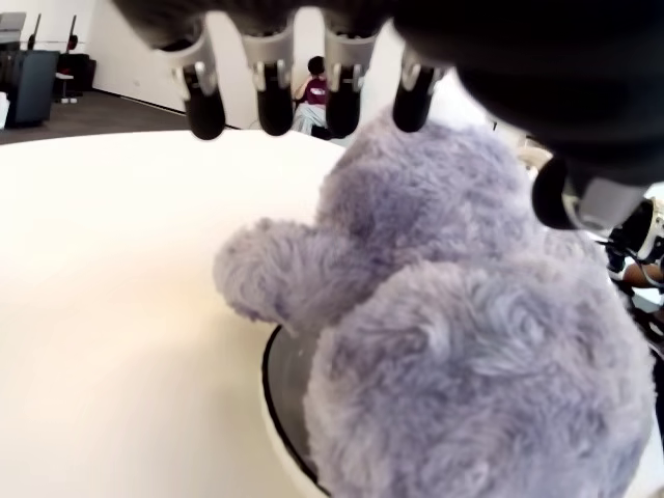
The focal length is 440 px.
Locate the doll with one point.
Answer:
(467, 343)

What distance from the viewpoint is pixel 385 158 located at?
0.486 feet

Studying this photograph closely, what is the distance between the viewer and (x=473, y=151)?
0.468 ft

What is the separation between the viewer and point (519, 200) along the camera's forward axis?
0.136 m

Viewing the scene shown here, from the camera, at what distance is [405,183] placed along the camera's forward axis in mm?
143
